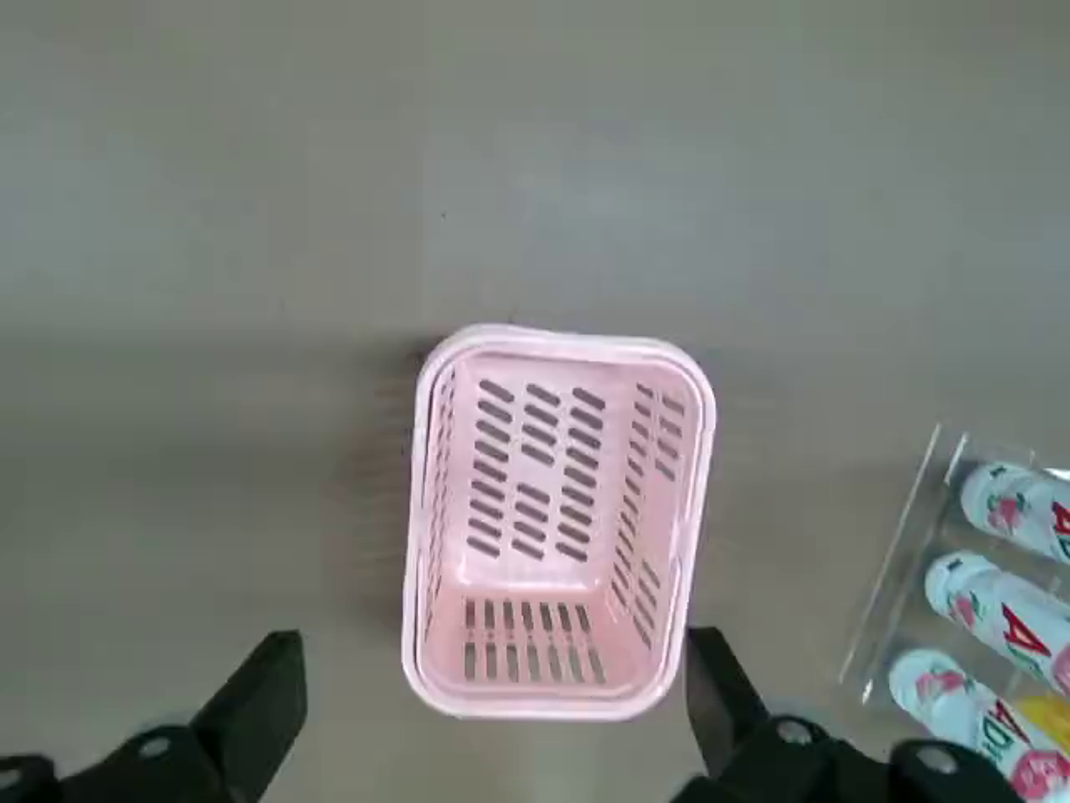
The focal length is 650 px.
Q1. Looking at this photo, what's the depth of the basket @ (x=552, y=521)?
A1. The depth is 598 millimeters.

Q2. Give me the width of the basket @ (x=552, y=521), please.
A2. My estimate is 198 millimeters.

